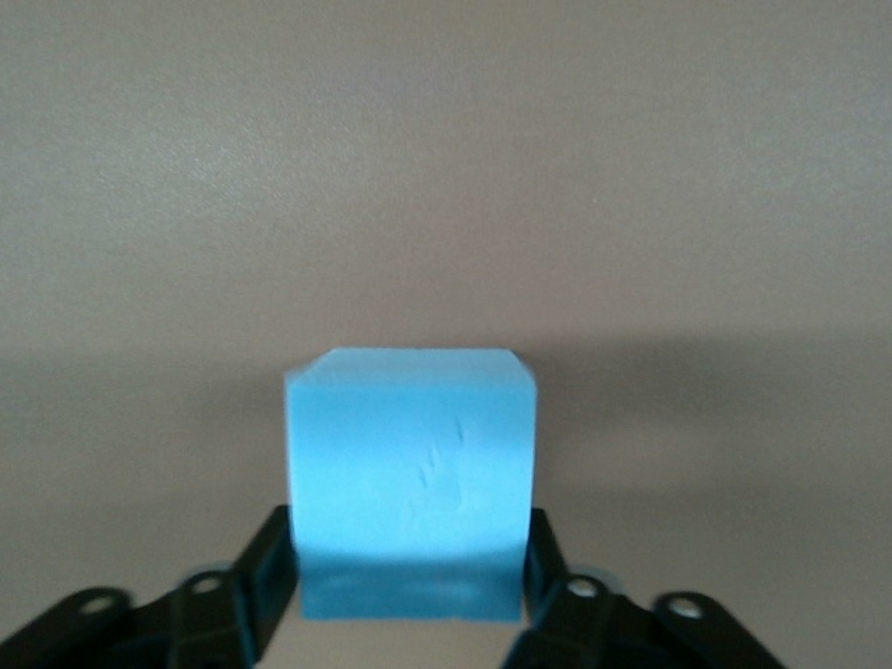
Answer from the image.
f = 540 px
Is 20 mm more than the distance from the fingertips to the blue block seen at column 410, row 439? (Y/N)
N
